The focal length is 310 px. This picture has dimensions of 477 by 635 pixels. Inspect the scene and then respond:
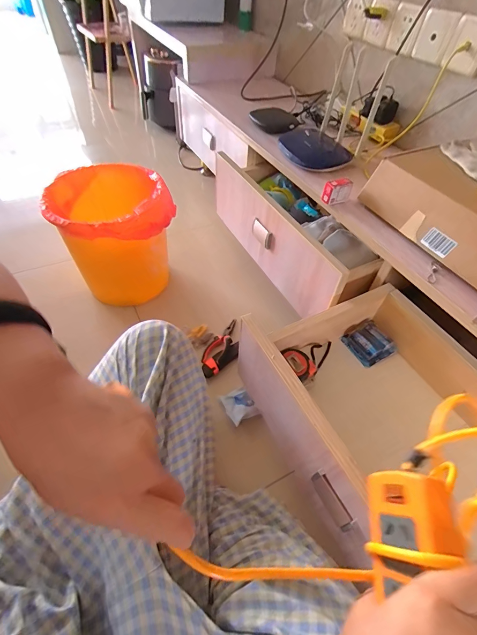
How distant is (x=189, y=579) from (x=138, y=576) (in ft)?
0.284

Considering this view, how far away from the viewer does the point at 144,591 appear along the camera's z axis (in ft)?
1.064

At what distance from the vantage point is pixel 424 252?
0.537 meters

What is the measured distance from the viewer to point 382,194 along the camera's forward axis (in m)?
0.583

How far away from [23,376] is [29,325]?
0.127ft

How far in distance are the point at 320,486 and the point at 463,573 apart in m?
0.208

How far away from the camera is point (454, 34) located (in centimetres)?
63.6

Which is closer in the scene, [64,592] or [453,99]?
[64,592]

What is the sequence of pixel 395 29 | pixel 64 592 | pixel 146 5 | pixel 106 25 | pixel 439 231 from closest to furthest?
pixel 64 592 < pixel 439 231 < pixel 395 29 < pixel 146 5 < pixel 106 25

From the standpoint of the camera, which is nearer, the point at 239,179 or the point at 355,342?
the point at 355,342

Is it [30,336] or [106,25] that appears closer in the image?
[30,336]

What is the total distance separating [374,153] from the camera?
0.743 metres

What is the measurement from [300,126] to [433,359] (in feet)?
2.308

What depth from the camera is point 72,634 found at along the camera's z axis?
1.074 ft

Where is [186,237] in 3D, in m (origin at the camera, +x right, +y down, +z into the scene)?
(-0.191, -0.291, 1.123)

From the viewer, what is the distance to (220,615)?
34.2cm

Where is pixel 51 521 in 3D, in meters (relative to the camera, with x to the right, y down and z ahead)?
(-0.228, 0.249, 0.374)

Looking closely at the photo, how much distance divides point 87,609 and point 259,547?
213mm

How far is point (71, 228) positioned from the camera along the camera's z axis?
620 millimetres

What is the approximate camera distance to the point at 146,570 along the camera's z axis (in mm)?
332

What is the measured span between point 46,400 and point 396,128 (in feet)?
3.187

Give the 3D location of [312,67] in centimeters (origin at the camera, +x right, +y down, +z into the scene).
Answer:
(25.1, -85.1, 104.6)

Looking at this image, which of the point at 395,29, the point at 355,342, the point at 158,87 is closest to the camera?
the point at 355,342
